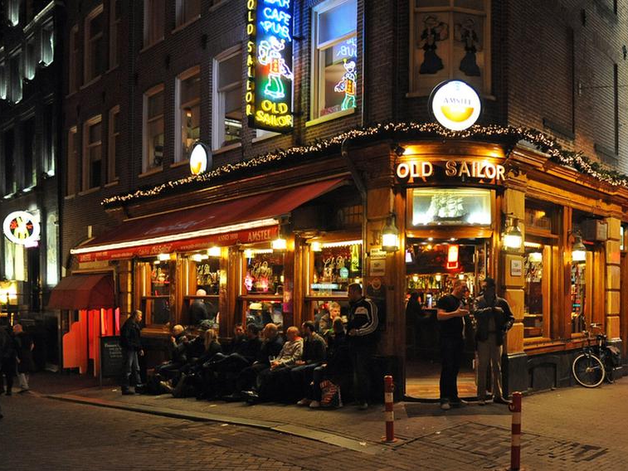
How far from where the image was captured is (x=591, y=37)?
14.8 metres

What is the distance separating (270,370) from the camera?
11.7 metres

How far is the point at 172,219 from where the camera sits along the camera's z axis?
1656 centimetres

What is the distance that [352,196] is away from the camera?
12658mm

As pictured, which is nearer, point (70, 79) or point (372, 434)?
point (372, 434)

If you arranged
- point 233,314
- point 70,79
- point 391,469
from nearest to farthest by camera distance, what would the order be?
point 391,469, point 233,314, point 70,79

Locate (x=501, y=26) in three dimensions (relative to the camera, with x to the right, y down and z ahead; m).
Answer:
(3.23, -3.59, 11.94)

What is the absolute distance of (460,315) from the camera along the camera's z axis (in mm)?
10707

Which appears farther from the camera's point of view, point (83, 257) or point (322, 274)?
point (83, 257)

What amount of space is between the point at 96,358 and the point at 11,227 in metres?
7.52

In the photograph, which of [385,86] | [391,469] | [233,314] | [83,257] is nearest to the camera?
[391,469]

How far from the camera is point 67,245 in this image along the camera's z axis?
75.5ft

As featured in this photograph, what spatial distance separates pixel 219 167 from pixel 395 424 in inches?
330

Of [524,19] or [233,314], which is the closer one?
[524,19]

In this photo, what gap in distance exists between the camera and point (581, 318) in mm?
14669

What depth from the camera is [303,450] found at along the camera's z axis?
27.6ft

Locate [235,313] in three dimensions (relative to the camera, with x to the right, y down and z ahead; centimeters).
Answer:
(-173, 172, 1525)

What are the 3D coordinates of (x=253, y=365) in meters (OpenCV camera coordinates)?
(-1.06, 2.27, 12.17)

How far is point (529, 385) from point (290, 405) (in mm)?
4223

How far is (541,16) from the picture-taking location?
12.9 m

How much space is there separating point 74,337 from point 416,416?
13.5 metres

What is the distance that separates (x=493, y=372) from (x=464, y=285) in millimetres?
1427

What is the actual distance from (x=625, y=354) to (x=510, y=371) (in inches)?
222
